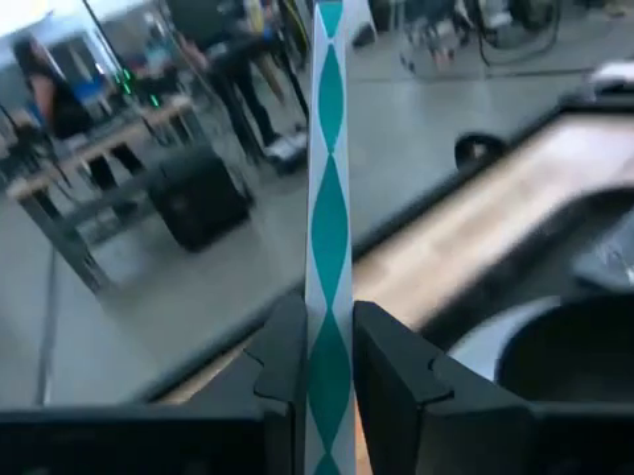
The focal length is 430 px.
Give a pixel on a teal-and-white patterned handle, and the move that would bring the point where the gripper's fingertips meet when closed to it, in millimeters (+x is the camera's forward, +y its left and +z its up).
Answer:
(325, 198), offset (-6, 1, 29)

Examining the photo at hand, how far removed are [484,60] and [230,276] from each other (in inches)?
115.28

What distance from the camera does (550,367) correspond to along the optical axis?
286mm

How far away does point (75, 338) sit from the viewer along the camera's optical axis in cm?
234.5

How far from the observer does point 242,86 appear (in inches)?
135.80

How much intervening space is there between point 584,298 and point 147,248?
3.10 metres

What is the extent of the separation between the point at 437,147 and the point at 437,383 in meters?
2.87

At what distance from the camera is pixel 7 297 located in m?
3.17

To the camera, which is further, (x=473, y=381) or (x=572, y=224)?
(x=572, y=224)

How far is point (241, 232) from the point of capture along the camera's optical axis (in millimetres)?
2753

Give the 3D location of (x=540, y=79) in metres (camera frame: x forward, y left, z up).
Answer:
(3.004, -1.518, 1.075)

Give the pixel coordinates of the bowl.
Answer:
[602,348]

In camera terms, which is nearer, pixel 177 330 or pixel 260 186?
pixel 177 330

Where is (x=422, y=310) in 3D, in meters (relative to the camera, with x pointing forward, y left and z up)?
(0.427, -0.102, -0.072)

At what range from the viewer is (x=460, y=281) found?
1.454ft

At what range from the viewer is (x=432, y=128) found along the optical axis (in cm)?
301.9

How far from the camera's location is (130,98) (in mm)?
2853

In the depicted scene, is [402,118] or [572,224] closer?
[572,224]

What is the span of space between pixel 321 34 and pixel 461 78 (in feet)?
12.76
